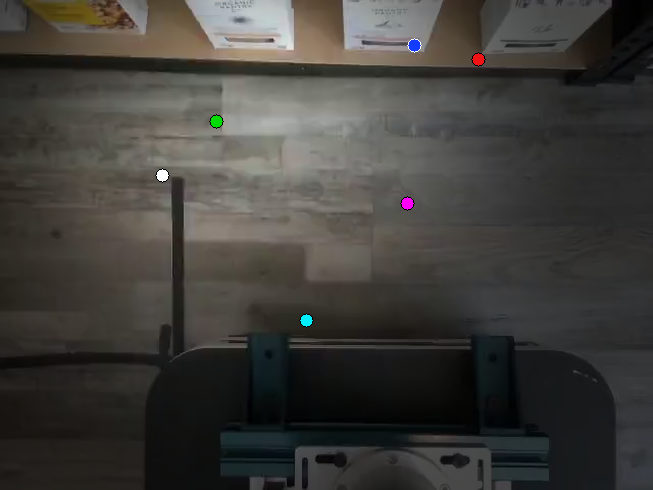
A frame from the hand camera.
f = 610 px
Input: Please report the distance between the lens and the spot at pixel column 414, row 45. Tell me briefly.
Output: Approximately 892 mm.
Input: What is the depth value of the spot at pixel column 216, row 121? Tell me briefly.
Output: Roughly 1000 mm.
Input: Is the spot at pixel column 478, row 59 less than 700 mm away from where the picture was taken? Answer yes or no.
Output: no
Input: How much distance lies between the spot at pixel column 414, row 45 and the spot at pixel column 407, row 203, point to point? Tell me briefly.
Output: roughly 240 mm
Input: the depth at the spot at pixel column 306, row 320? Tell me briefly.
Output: Maybe 991 mm.
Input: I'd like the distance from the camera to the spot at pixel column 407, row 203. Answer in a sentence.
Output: I'd say 990 mm.
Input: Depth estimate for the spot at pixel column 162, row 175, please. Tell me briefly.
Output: 1000 mm or so.
